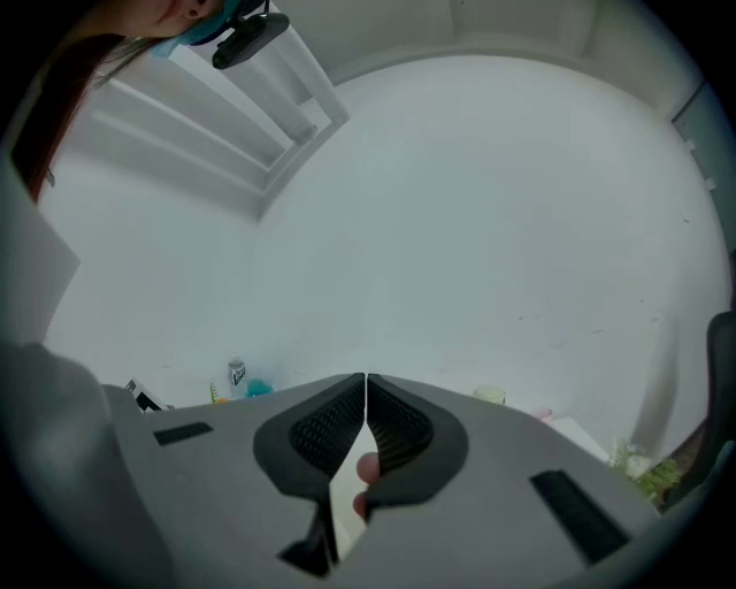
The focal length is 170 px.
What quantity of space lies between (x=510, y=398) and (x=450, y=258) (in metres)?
0.43

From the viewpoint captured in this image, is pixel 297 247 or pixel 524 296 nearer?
pixel 524 296

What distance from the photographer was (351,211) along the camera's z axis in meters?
0.57

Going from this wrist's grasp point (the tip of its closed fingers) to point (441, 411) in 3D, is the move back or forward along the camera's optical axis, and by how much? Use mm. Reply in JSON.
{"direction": "back", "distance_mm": 45}

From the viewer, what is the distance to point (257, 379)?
0.65 meters

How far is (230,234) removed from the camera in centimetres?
63.6

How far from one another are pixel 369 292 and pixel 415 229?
0.763ft

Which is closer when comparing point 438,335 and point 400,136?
point 438,335

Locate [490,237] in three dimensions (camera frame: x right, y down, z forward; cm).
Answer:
(32.9, -14.6, 40.9)

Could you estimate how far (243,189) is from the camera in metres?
0.68

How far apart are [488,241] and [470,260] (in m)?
0.07

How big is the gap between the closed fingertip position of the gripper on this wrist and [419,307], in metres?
0.39

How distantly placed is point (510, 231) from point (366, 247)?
424mm

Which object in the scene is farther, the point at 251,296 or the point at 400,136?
the point at 251,296

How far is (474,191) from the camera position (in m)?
0.43

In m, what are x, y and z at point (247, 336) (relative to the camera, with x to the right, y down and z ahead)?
(-0.549, 0.204, 0.678)

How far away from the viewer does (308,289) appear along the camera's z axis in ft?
2.00

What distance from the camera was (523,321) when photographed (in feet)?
1.20

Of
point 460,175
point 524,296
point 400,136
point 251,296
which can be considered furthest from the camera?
point 251,296

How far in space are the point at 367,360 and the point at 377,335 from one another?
8.8 centimetres

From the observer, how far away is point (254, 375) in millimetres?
663

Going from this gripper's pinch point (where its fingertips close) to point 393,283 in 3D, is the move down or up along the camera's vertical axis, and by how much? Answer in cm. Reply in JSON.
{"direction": "up", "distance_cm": 7.5}

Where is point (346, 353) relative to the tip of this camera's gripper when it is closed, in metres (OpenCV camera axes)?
(-0.067, 0.148, 0.432)

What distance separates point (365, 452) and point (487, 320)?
1.507ft

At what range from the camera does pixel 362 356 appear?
518 millimetres

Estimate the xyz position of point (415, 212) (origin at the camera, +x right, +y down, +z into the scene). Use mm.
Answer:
(138, -237, 488)

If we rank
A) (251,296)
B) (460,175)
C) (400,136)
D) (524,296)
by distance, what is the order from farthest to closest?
(251,296) → (400,136) → (460,175) → (524,296)
